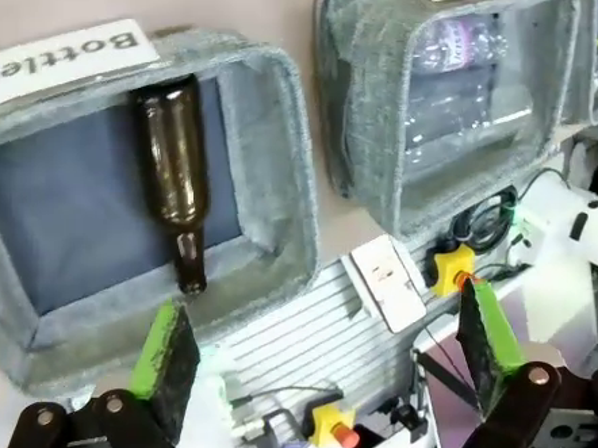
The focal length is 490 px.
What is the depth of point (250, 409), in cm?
73.1
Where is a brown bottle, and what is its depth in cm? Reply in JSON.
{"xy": [168, 108], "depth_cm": 32.9}
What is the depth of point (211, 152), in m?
0.414
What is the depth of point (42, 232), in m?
0.356
